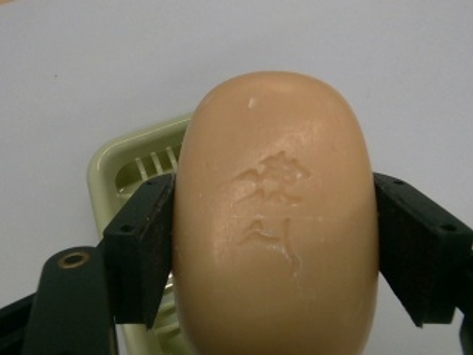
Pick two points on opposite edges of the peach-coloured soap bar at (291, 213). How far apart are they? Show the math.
Actual size ≈ 5.3 cm
Opposite edges: (175, 213), (376, 213)
Apparent size = 376 − 175 = 201 px
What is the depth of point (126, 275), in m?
0.068
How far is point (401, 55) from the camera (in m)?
0.223
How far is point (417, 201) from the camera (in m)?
0.079
